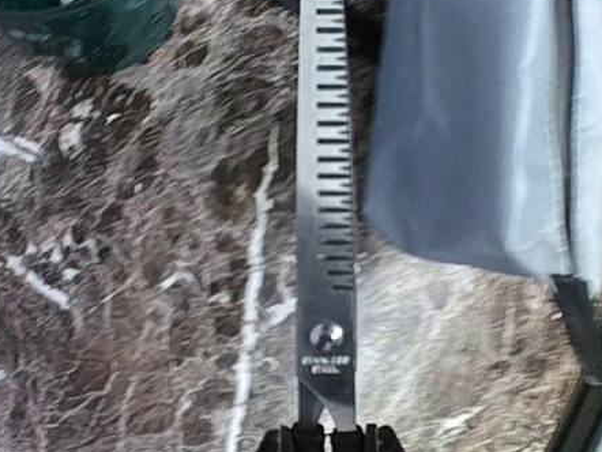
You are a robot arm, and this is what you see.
[request] Say how much deeper point x=597, y=414 sits than point x=255, y=170. In centimeters, please. Reply in plain English.
[reply] About 5.0 centimetres.
[request] How far from the camera would you say point x=200, y=421 is, in centimeters? Reply in plain English.
[reply] I'd say 21.7 centimetres.
[request] Give an estimate of the distance between point x=597, y=414 and point x=290, y=238. In centimeters, please. Reply in plain English.
[reply] Straight line: 25.4 centimetres.
[request] What is the distance between the camera and point x=309, y=25, in centimeters? Reply in plain English.
[reply] 10.9 centimetres.
[request] depth from camera for point x=511, y=285
In centimeters, please. Reply in plain English.
[reply] Somewhere near 24.7 centimetres.
[request] Please verify whether the lens is less than 20 centimetres from point x=337, y=78. True or false?
[reply] true
[request] Tell me the distance from the viewpoint to point x=290, y=238. In centimeters, please. Reply in plain English.
[reply] It's about 22.3 centimetres away.
[request] Give the 3D distance separating point x=255, y=170 and point x=200, y=421. In centimeters, please. Reply in plain English.
[reply] Around 12.7 centimetres.
